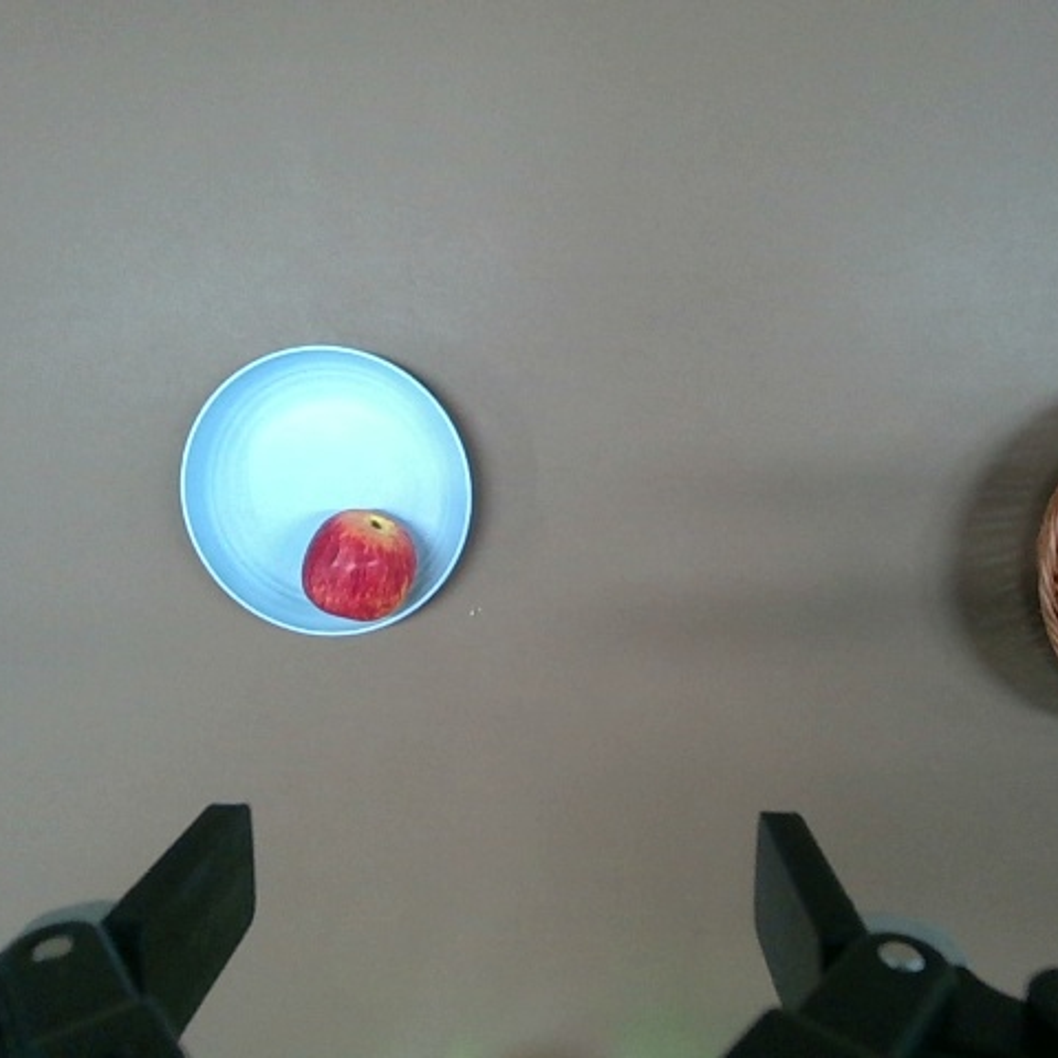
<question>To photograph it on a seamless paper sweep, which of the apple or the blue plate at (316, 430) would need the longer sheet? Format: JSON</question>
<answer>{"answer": "the blue plate"}</answer>
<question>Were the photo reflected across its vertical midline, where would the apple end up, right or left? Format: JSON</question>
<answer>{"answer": "right"}</answer>
